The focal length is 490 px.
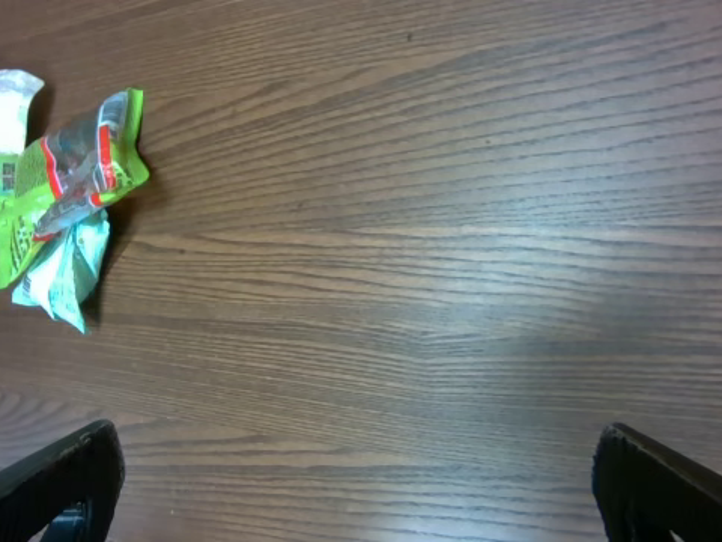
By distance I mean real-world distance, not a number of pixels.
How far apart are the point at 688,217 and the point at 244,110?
12.84 inches

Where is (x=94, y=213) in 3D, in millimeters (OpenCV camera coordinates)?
(-220, -48, 397)

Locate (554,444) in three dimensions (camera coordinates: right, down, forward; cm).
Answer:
(12.3, 11.1, 31.3)

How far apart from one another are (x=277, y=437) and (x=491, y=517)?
0.168 metres

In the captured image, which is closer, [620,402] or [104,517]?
[104,517]

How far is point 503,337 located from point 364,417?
117 millimetres

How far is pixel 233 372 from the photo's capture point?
40.3 centimetres

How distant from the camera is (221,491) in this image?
0.408m

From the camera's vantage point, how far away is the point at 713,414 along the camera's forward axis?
0.923 feet

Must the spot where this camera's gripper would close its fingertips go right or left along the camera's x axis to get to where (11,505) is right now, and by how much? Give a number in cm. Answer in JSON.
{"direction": "left", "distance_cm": 4.6}

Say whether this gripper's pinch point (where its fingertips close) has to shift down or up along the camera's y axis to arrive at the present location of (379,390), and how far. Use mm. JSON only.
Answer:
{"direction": "down", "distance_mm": 53}

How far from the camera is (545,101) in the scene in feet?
1.035

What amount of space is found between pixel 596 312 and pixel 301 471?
0.803 ft

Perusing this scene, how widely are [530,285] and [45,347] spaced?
1.534ft

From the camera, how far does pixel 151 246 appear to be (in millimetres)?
436

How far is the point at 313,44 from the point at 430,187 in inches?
5.89

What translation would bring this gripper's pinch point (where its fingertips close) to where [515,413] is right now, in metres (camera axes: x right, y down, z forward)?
(0.102, 0.059, 0.226)

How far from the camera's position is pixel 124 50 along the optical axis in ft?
1.477

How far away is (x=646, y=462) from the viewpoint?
79 mm

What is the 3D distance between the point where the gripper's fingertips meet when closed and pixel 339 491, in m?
0.304

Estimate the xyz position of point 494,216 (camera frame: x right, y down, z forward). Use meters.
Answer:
(0.089, -0.037, 0.327)

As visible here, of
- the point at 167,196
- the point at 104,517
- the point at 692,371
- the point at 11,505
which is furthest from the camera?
the point at 167,196

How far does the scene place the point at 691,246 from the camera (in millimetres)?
286

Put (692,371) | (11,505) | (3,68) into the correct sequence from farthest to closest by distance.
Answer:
(3,68) → (692,371) → (11,505)

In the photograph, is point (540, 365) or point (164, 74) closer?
point (540, 365)

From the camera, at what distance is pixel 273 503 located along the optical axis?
1.278 feet

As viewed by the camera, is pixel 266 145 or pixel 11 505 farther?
pixel 266 145
